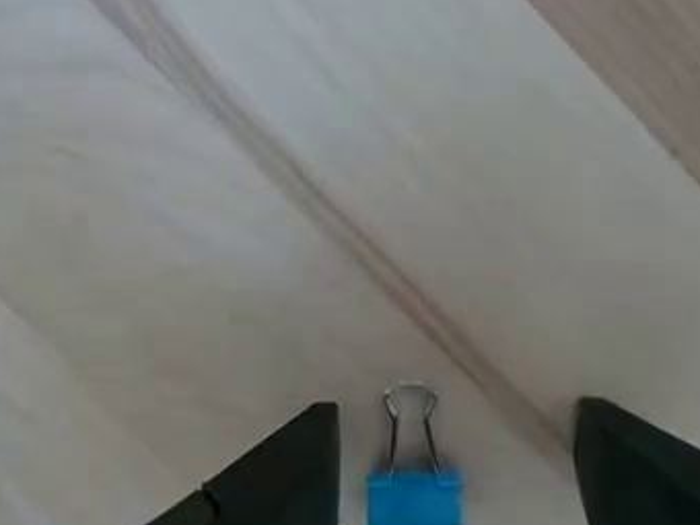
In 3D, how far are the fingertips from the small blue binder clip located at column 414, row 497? 0.5 in.
